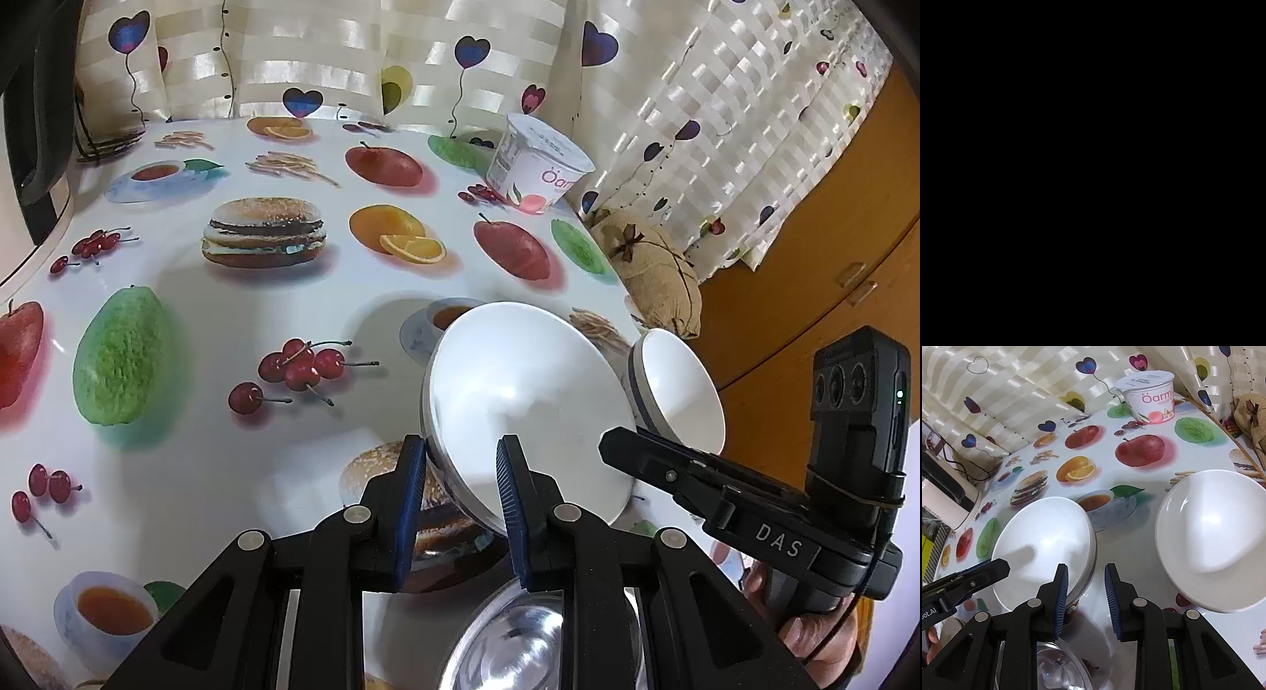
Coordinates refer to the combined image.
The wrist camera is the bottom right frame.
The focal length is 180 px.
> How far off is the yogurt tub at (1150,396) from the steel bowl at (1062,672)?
Around 40.5 cm.
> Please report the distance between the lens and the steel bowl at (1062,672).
Around 13.1 cm.
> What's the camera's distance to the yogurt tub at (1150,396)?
Around 23.4 cm.
